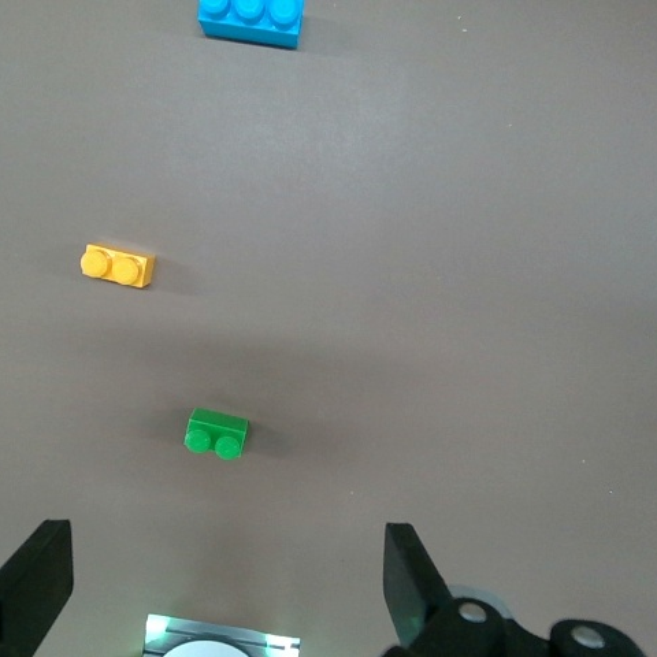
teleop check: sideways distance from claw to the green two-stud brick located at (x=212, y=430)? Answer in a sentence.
Compared with the fingertips, the green two-stud brick located at (x=212, y=430) sits off to the side by 4.5 centimeters left.
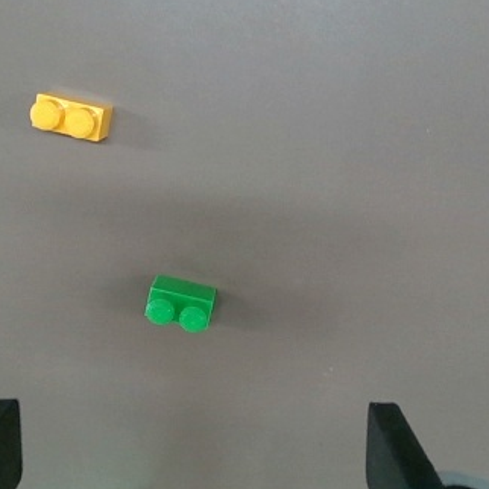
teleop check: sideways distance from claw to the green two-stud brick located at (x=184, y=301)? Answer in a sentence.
Compared with the fingertips, the green two-stud brick located at (x=184, y=301) sits off to the side by 3.8 centimeters left.
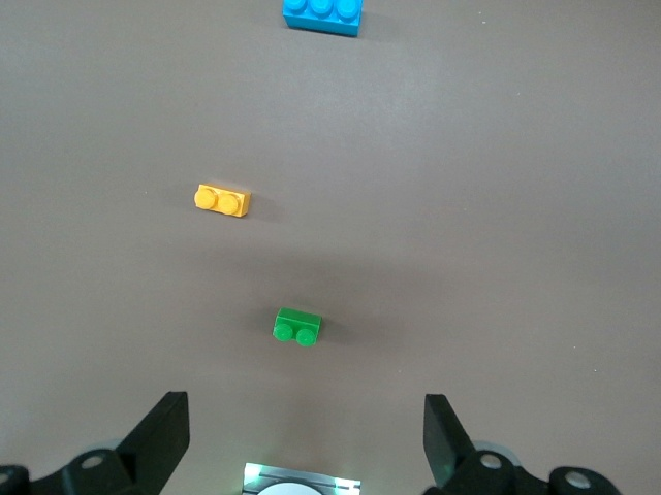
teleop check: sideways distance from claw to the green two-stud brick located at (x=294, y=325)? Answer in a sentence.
Compared with the fingertips, the green two-stud brick located at (x=294, y=325) sits off to the side by 4.5 centimeters left.
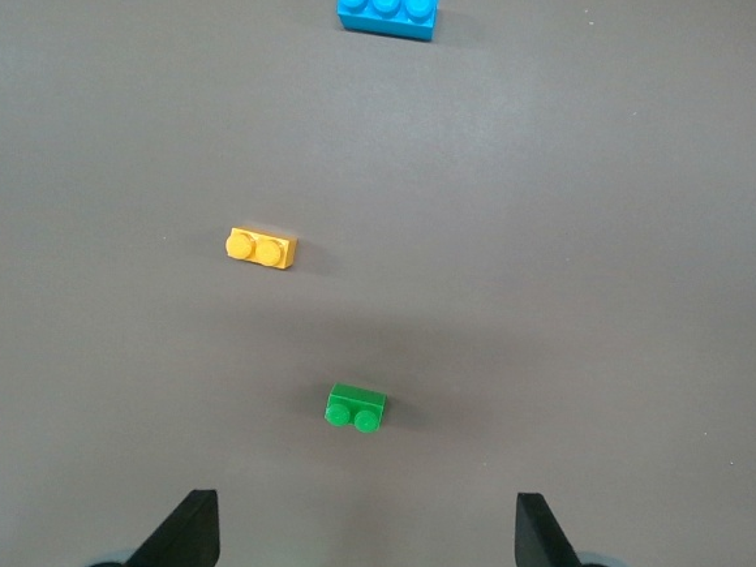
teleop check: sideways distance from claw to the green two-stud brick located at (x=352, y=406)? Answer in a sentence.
Compared with the fingertips, the green two-stud brick located at (x=352, y=406) sits off to the side by 4.5 centimeters left.
